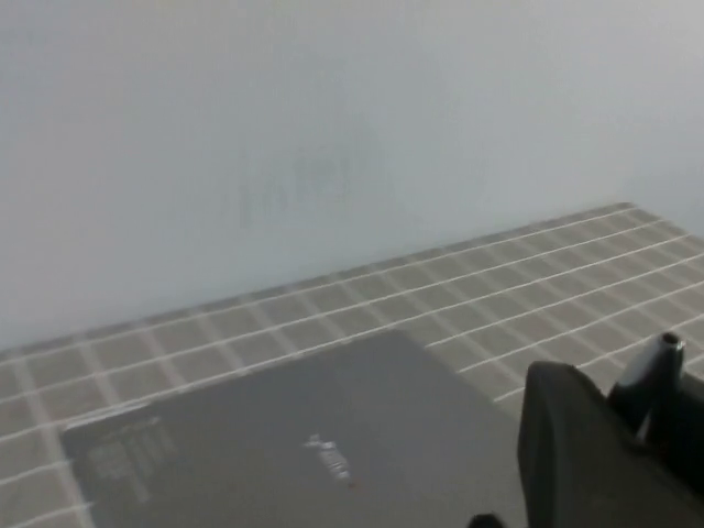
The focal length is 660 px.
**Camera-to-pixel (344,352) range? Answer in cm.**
55.6

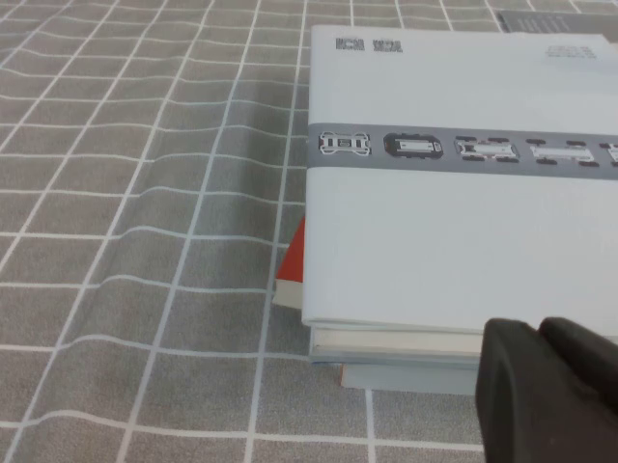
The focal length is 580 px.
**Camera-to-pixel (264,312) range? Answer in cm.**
29.0

